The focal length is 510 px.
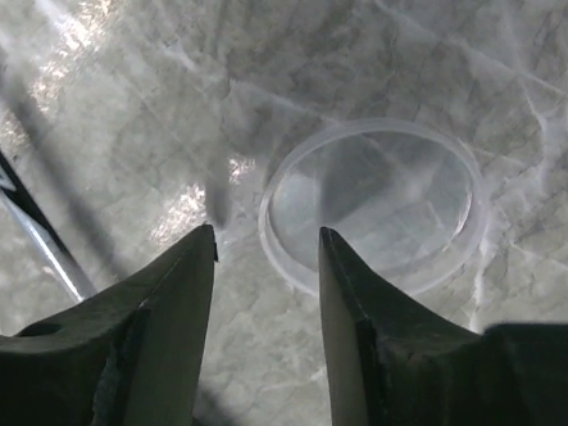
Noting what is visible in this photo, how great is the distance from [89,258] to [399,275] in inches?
4.05

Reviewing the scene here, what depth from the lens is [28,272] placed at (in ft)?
0.560

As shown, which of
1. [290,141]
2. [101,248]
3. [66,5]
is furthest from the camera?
[101,248]

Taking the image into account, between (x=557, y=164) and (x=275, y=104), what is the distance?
0.274ft

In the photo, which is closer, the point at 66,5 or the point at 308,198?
the point at 66,5

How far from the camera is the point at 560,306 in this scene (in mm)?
181

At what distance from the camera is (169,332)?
0.315 ft

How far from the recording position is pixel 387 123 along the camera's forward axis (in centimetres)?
13.6

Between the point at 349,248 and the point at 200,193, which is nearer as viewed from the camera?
the point at 349,248

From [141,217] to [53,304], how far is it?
55mm

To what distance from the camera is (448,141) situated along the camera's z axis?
0.140 m

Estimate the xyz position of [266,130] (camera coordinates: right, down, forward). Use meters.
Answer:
(-0.005, -0.023, 0.138)

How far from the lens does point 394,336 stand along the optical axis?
73mm

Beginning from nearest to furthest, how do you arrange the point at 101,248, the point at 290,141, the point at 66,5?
the point at 66,5, the point at 290,141, the point at 101,248

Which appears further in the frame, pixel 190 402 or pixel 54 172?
pixel 54 172

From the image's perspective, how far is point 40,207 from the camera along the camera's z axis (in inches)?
6.05

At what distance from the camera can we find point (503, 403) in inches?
1.30

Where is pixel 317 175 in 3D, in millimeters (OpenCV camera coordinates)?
(10, -11, 146)

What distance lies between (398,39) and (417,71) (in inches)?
0.40

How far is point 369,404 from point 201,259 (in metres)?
0.074

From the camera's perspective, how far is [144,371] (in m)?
0.080

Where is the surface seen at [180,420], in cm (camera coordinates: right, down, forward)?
(-2.1, 4.2, 10.6)
